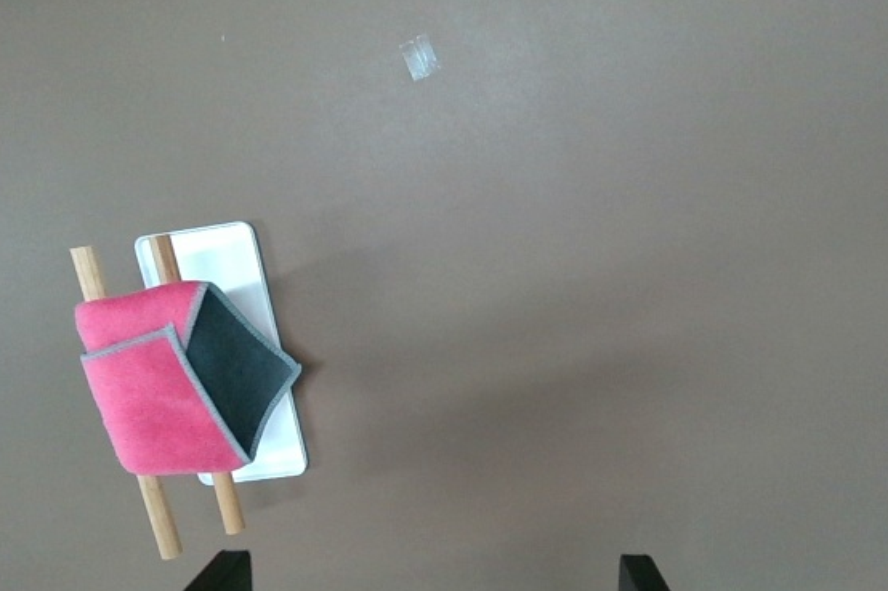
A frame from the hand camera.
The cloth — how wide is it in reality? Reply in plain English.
It measures about 5.9 inches.
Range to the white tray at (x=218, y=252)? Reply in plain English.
The white tray at (x=218, y=252) sits about 21.4 inches away.
